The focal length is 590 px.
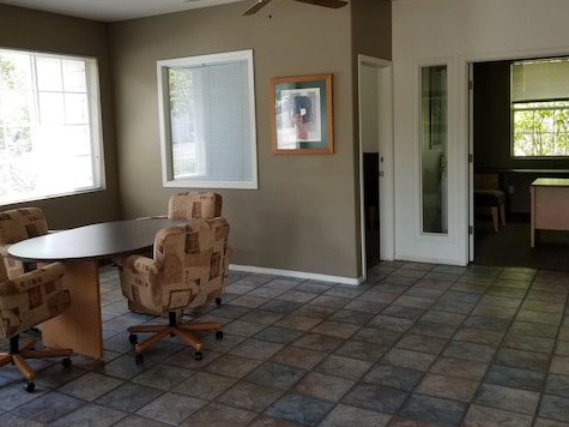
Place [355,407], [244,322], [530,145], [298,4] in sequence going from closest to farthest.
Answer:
1. [355,407]
2. [244,322]
3. [298,4]
4. [530,145]

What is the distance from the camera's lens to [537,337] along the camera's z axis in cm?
404

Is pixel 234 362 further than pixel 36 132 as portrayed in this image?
No

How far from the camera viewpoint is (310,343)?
13.1 ft

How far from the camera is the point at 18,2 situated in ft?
17.0

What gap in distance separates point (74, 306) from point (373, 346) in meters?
1.96

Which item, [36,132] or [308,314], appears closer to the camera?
[308,314]

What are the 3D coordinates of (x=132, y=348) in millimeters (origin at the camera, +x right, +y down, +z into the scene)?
(-1028, 909, 3961)

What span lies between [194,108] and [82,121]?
1.25 m

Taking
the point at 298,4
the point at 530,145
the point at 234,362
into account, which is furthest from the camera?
the point at 530,145

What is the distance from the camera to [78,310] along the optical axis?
3.77 meters

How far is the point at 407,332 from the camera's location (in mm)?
4162

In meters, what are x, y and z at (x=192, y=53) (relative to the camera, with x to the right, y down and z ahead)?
(-0.94, -1.63, 5.92)

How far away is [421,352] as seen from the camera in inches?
151

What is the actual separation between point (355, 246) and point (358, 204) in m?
0.38

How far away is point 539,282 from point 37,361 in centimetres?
418

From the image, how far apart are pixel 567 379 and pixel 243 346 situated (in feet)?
6.28

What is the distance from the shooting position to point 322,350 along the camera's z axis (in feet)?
12.7

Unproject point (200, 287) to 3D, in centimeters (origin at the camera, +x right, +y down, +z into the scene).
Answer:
(-53, 47, 374)

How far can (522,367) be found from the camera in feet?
11.7

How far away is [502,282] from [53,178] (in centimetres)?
444

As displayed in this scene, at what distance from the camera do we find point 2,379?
348cm

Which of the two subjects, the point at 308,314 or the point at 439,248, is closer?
the point at 308,314
